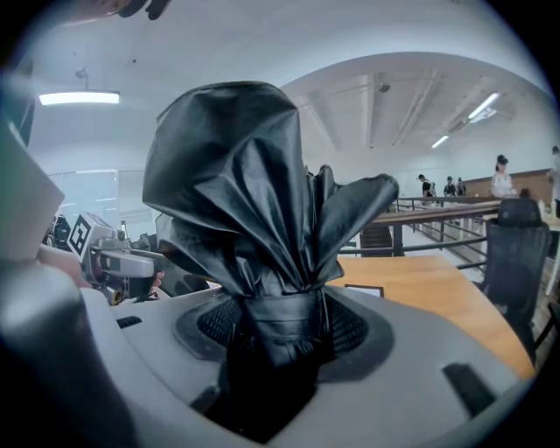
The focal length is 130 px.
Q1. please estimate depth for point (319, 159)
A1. 229.8 in.

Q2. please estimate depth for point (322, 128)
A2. 147.7 in.

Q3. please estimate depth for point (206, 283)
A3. 43.2 in.

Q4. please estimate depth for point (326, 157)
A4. 224.2 in.

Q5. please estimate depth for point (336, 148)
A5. 201.7 in.

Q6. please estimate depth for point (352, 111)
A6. 111.9 in.

